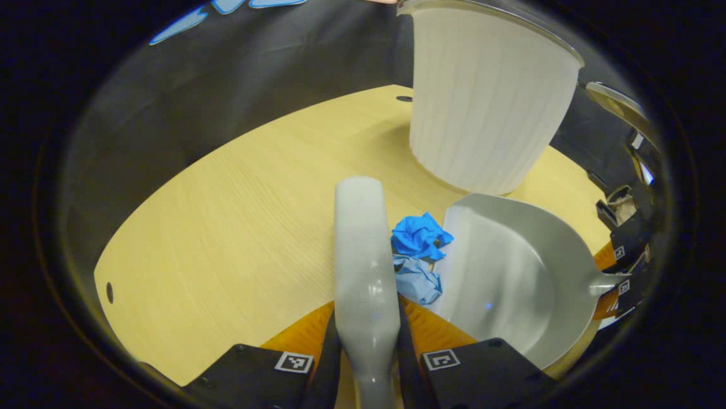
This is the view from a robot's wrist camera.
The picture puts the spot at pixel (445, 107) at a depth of 7 inches.
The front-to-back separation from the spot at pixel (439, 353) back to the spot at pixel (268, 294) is 4 inches.
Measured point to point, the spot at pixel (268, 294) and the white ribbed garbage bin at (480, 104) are 12 inches apart.
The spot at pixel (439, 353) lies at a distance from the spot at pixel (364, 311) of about 2 inches.
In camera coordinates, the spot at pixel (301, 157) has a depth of 12 inches.
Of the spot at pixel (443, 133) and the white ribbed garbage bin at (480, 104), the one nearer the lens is the white ribbed garbage bin at (480, 104).
